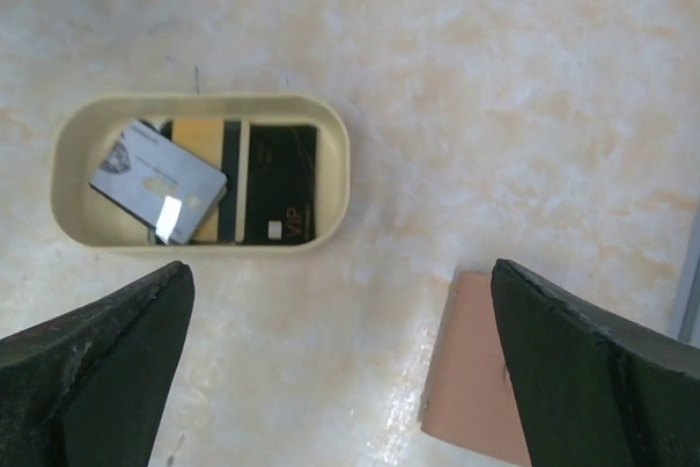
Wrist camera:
| max dimension of the cream oval tray near (94, 223) | 0.197 m |
| width across the cream oval tray near (94, 223) | 0.108 m |
| the cream oval tray near (94, 223) z distance from camera | 0.347 m |
